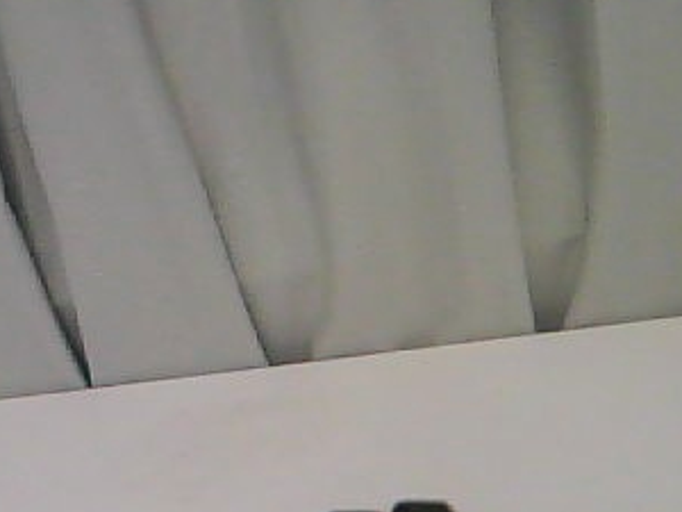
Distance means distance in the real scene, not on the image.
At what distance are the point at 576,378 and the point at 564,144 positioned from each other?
0.440ft

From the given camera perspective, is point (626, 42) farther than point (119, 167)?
No

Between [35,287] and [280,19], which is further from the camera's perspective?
[35,287]

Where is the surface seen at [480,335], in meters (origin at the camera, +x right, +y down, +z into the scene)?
(0.087, 0.049, 0.685)

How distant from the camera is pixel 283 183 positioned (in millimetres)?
661

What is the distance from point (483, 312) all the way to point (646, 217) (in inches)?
4.47

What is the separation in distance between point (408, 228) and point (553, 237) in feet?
0.287

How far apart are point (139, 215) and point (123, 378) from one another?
116 millimetres

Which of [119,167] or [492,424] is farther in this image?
[119,167]

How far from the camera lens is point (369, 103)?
2.063 feet

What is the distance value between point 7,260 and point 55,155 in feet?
0.256

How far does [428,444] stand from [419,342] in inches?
4.57

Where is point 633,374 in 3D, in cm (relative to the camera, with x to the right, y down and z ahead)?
(16.5, 6.6, 61.7)

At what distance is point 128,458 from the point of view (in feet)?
2.056

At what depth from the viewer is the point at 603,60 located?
59.3 cm

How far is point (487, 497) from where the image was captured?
0.528 m

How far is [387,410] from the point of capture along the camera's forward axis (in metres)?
0.627

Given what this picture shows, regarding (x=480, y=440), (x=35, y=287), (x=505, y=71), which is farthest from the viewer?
(x=35, y=287)

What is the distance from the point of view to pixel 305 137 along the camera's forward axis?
646 mm

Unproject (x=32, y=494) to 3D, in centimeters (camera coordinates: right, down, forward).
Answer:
(-16.6, 12.9, 60.9)

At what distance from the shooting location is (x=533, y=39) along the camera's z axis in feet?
2.028

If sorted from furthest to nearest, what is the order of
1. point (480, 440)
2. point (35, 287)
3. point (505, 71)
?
1. point (35, 287)
2. point (505, 71)
3. point (480, 440)

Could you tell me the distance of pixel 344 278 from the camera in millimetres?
676
